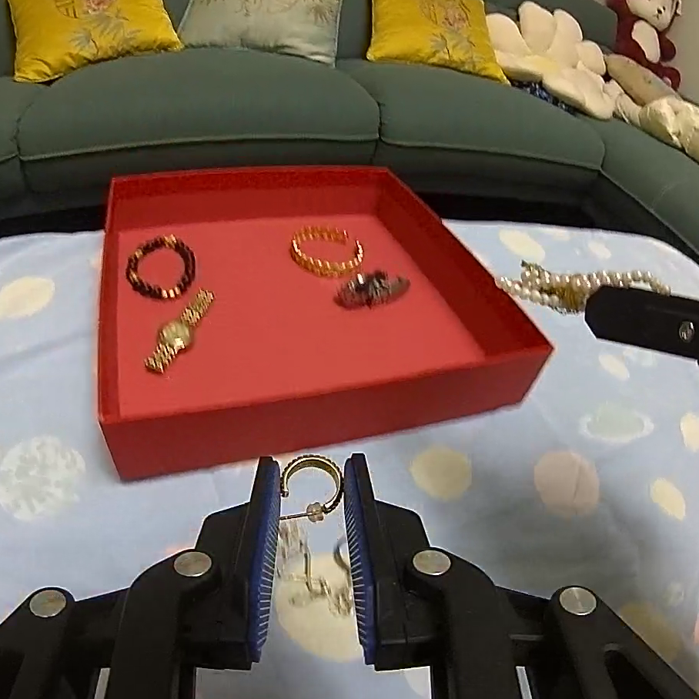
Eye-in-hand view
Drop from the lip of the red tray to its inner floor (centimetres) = 4.7
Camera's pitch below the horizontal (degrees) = 43
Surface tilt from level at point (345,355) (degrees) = 1
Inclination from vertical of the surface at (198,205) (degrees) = 4
